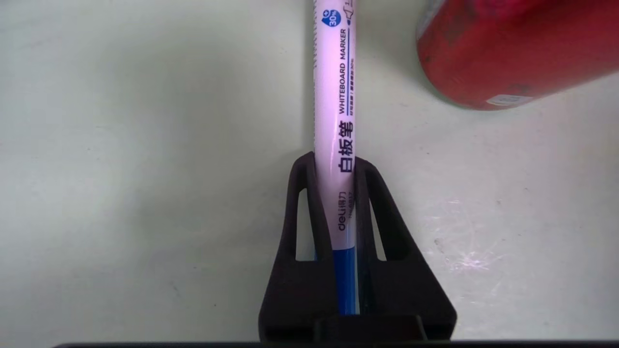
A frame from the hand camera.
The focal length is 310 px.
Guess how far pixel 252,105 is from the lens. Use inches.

5.0 inches

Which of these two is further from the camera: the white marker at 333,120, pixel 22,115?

Pixel 22,115

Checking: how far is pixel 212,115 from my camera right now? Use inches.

5.0 inches

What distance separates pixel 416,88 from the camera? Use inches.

4.8 inches

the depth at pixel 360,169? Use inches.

4.4 inches

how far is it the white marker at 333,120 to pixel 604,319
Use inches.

5.2 inches

